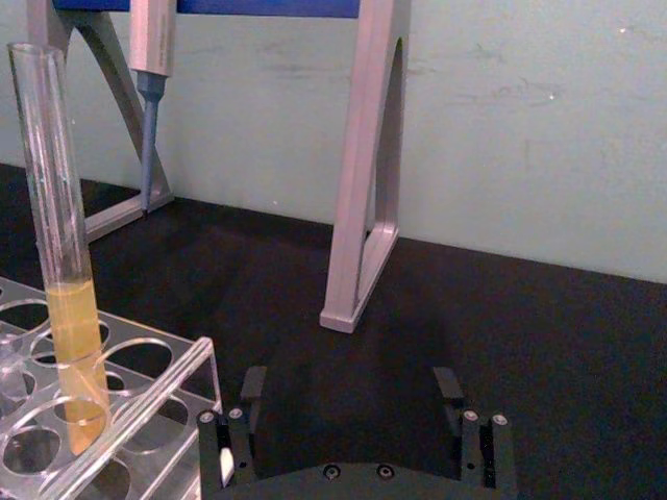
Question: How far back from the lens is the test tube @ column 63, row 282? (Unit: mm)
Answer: 166 millimeters

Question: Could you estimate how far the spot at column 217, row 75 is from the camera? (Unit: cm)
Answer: 43.6 centimeters

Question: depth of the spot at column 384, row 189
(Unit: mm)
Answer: 391 millimeters

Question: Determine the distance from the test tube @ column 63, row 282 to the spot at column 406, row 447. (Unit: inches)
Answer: 7.3 inches

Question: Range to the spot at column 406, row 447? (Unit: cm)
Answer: 22.2 centimeters

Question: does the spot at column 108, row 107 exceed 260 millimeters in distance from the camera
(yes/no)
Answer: yes

